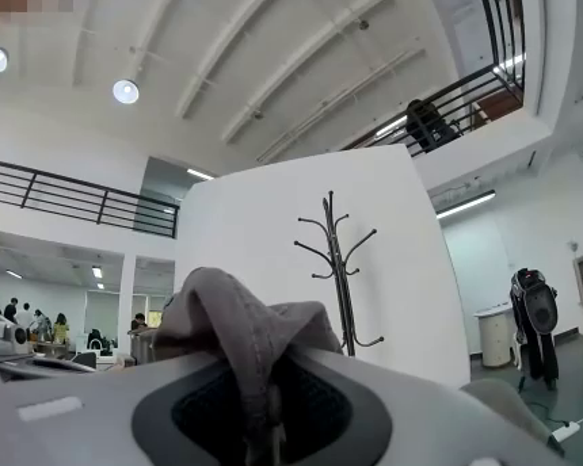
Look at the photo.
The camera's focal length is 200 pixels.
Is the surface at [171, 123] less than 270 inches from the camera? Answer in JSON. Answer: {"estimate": true}
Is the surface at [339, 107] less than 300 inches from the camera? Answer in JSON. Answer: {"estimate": true}
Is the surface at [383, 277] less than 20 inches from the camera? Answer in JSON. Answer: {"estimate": false}
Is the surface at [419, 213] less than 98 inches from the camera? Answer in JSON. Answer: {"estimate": true}
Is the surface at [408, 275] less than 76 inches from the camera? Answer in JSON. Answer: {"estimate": true}
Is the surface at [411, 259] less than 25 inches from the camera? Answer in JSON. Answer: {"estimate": false}
